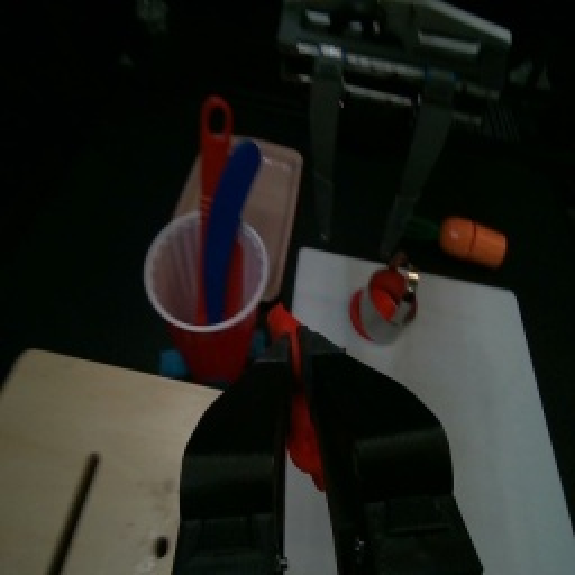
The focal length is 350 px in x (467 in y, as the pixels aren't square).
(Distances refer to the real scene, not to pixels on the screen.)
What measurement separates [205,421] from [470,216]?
48.0cm

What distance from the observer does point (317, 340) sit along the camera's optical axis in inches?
5.00

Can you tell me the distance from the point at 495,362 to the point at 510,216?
0.19 m

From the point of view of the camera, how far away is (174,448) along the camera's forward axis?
0.767ft

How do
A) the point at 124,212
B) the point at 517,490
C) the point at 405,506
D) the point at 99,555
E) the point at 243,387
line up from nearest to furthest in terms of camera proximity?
the point at 405,506, the point at 243,387, the point at 99,555, the point at 517,490, the point at 124,212

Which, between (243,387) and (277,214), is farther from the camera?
(277,214)

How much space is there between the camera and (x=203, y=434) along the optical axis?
0.08 meters

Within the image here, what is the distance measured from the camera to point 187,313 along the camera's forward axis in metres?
0.32

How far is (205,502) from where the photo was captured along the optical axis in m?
0.07

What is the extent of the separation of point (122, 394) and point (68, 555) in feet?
0.25

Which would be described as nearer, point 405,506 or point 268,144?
point 405,506

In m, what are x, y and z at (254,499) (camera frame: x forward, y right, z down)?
(0.070, -0.007, 0.032)

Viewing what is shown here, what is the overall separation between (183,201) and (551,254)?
0.47m

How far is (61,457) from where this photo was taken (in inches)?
8.89

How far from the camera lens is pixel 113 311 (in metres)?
0.37

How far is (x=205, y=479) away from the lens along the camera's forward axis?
0.07 meters

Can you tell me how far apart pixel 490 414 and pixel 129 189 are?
46.1cm

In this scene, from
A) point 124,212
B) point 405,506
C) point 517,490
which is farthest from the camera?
point 124,212

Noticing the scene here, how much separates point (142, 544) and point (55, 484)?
65 millimetres

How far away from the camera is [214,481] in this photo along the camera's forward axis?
7.0 centimetres

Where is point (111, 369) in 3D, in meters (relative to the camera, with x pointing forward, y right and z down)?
(0.254, -0.129, 0.045)

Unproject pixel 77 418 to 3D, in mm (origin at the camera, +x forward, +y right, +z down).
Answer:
(238, -144, 67)
